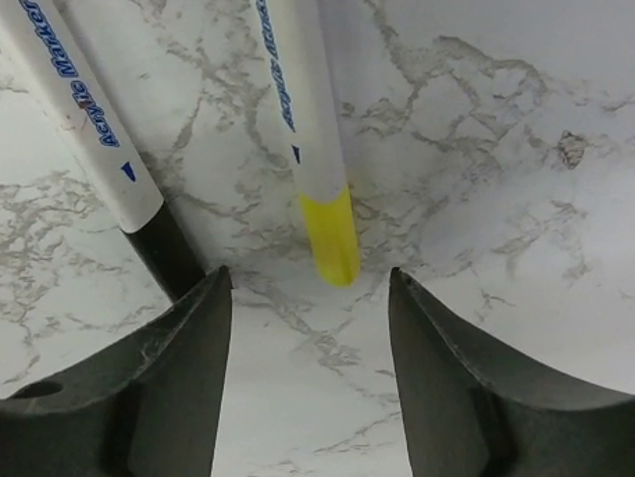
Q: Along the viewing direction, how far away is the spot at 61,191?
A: 12.9 centimeters.
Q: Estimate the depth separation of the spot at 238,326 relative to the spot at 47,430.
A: 11.9 centimeters.
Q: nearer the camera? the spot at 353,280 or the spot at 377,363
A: The spot at 353,280.
